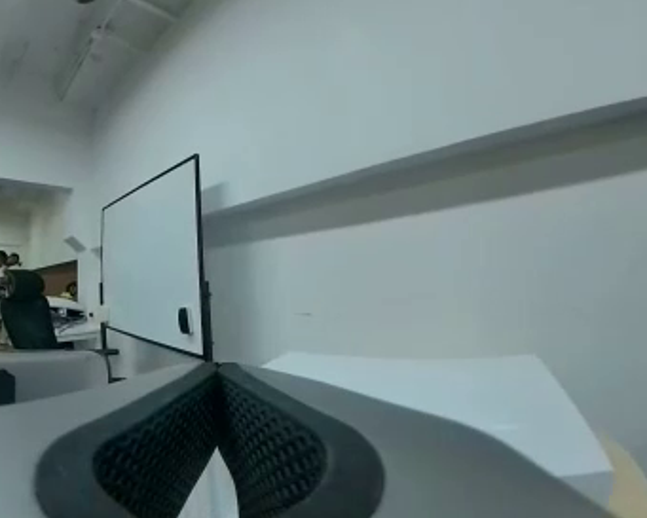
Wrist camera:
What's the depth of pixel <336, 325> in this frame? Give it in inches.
roughly 44.8 inches
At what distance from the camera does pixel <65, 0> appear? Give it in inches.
roughly 40.9 inches
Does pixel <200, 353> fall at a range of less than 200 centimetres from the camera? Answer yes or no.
yes
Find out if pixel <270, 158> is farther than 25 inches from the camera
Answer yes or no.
yes
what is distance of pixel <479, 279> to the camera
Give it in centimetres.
roughly 90.0 centimetres
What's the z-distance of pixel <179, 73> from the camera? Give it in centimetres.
roughly 146.8 centimetres
